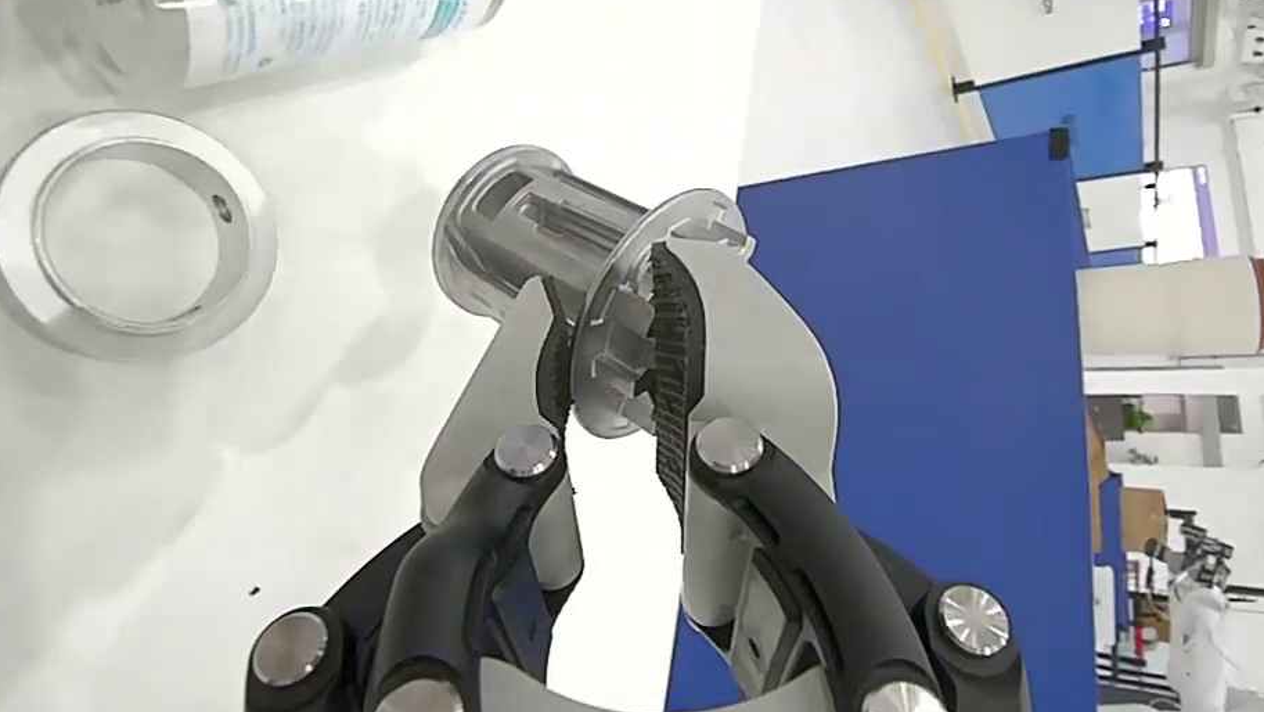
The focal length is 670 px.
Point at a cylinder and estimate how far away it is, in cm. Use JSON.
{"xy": [1202, 306], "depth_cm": 48.9}
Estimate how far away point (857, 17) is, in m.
2.545
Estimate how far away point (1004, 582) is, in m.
0.451
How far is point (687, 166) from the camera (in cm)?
32.6
